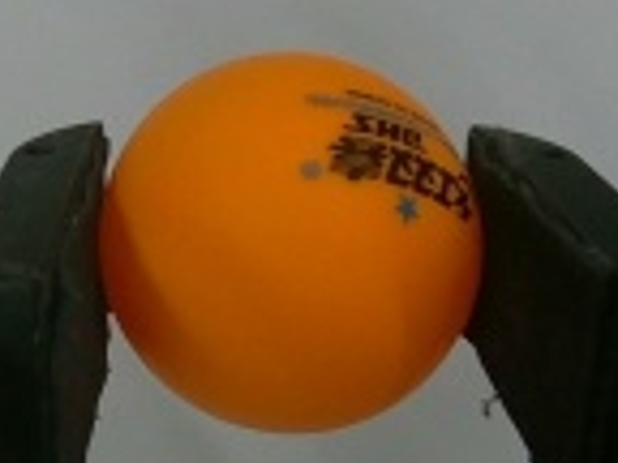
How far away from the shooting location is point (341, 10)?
201 millimetres

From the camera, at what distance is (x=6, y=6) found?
0.19 meters

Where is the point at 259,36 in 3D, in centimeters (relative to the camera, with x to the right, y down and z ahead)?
(-1.1, -4.2, 19.6)

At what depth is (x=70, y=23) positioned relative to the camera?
0.19 meters

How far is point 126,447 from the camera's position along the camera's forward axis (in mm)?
173

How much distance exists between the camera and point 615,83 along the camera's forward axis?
20.8 cm

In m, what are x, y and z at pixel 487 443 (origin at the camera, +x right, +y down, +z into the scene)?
(0.033, 0.040, 0.185)

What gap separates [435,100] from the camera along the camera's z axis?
7.87 inches

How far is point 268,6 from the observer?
0.651 ft

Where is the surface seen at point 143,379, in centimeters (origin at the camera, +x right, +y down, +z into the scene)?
(-3.1, 2.7, 17.6)

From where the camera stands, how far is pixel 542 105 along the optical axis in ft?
0.67

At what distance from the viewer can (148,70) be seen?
0.19m
